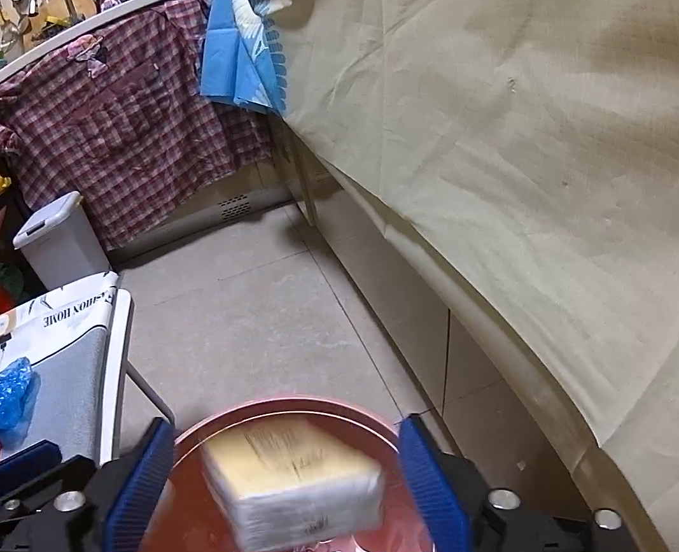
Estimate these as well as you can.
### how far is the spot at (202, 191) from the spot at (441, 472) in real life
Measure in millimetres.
Roughly 1228 millimetres in a straight line.

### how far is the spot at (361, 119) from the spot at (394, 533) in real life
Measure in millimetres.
Roughly 377 millimetres in a straight line.

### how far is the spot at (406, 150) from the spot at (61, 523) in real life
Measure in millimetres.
Roughly 213 millimetres in a straight line.

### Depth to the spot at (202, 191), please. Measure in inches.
Maybe 46.4 inches.

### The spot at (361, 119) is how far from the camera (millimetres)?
251 millimetres.

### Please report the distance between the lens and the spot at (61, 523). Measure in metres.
It's roughly 0.051 metres from the lens.

